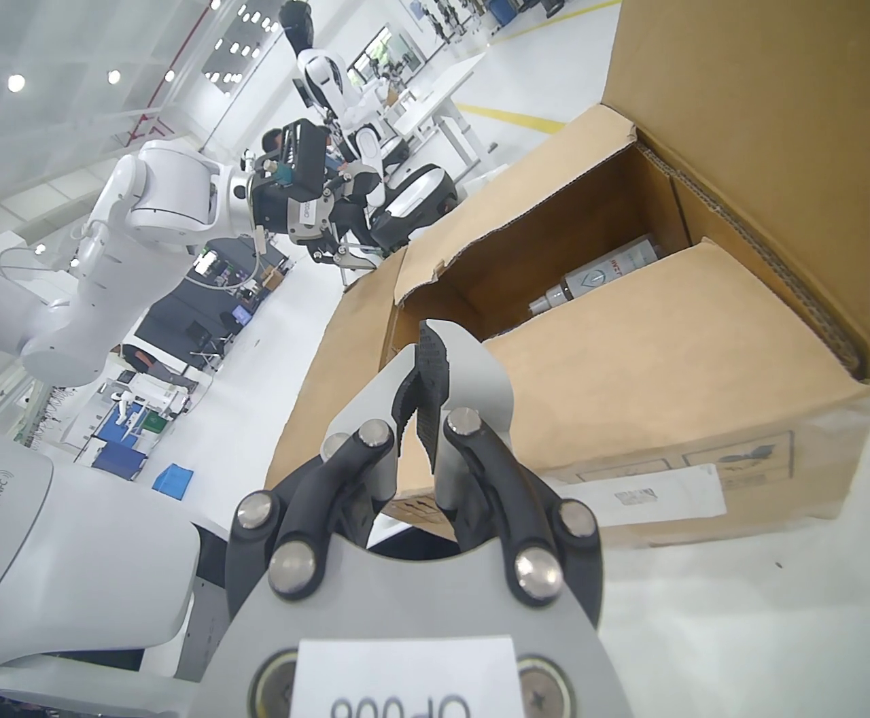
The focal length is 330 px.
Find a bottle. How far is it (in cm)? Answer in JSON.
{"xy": [639, 253], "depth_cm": 30.0}
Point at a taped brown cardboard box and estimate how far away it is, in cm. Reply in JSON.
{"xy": [660, 370], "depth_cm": 13.2}
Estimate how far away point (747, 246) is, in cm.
12.6
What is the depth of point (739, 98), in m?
0.13
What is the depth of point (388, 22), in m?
4.63
